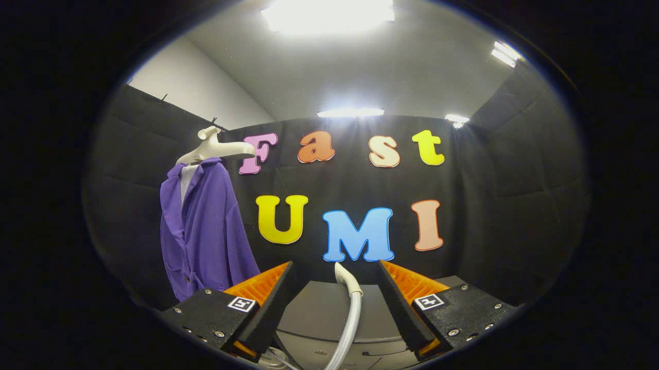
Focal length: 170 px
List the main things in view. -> Letters, garment, hanger, black curtain, hose with nozzle, gripper jaws, ceiling lights
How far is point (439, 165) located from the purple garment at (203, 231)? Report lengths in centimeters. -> 106.9
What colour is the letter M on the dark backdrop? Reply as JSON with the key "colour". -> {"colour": "blue"}
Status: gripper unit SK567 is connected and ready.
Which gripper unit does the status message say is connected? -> The connected gripper unit is SK567.
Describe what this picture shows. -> A fisheye view from a gripper shows colourful letters on a black curtain, with a garment on a hanger to the left and a pale nozzle on a hose between the jaws.
